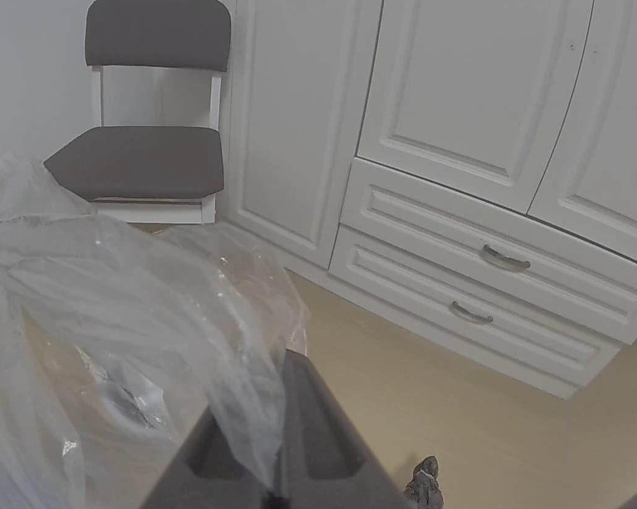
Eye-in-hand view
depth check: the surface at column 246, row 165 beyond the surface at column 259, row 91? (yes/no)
yes
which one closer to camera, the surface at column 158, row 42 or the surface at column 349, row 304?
surface at column 158, row 42
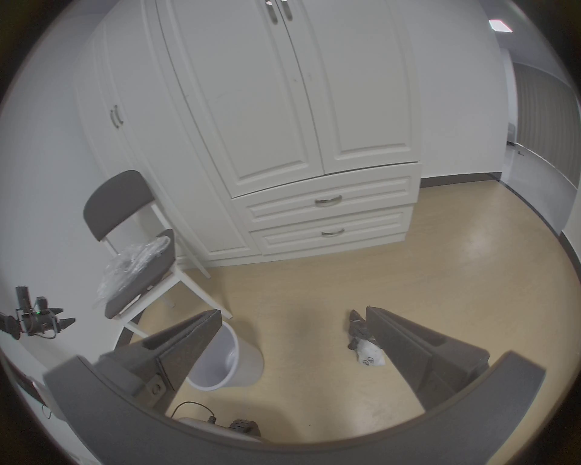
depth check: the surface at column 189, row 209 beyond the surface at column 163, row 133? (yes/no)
yes
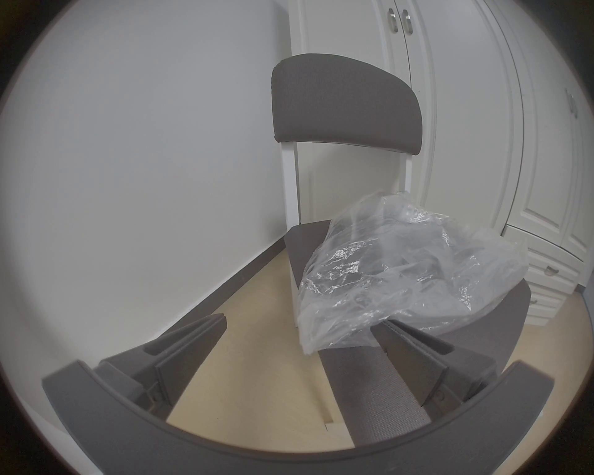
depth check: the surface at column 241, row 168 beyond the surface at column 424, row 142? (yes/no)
yes
